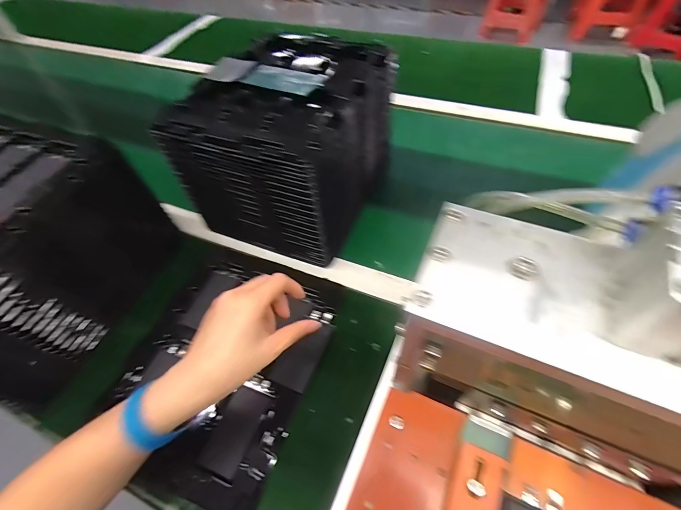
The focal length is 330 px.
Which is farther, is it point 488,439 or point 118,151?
point 118,151

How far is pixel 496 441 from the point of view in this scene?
9.24 inches

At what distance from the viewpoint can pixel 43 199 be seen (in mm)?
340

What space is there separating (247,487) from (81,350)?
0.283 meters

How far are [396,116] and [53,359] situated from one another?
598mm

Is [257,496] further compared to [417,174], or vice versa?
[417,174]

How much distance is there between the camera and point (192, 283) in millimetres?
464

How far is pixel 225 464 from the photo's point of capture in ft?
1.125

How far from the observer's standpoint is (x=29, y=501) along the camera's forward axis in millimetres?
265

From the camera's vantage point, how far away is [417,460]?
24.5 cm

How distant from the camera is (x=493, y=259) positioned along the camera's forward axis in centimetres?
17.9

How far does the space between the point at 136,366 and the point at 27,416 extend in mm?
136

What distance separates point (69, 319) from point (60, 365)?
6.2 centimetres

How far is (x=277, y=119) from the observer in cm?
38.1

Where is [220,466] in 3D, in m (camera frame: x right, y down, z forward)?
(-0.123, 0.218, 0.342)

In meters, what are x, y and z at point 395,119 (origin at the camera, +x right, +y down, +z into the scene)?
(0.095, -0.234, 0.571)

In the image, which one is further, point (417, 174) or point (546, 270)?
point (417, 174)

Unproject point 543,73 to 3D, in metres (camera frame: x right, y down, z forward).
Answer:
(0.434, -0.389, 0.708)

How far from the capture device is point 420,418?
255mm

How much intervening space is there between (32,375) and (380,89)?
22.00 inches

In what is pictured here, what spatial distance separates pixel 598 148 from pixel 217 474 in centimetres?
71.7

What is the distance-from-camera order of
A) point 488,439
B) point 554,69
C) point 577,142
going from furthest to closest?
point 554,69, point 577,142, point 488,439

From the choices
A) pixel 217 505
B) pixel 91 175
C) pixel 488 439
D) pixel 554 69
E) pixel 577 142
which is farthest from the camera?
pixel 554 69
